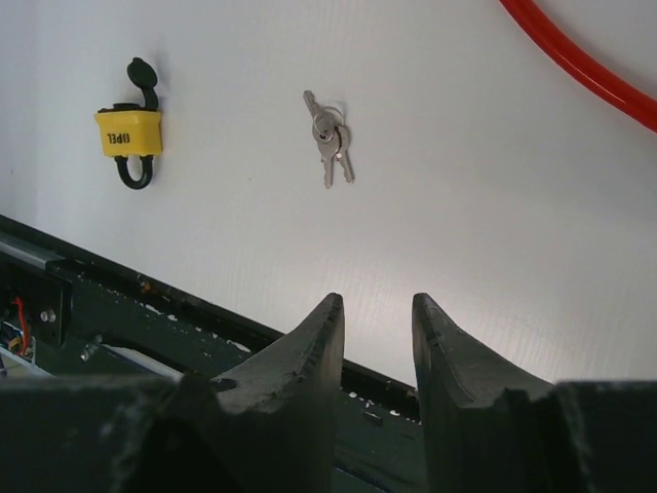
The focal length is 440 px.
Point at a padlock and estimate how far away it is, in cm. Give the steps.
Pixel: (128, 122)
Edge pixels: (100, 127), (159, 121)
Apparent span = √((159 - 100)² + (127 - 121)²) = 59 px
Actual span ≈ 4.6 cm
Distance = focal length · actual span / apparent span = 440 · 4.6 / 59 = 34.3 cm
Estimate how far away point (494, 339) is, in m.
0.274
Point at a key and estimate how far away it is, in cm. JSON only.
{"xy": [343, 130], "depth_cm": 29.6}
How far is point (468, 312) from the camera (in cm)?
27.9
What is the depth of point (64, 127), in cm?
41.1
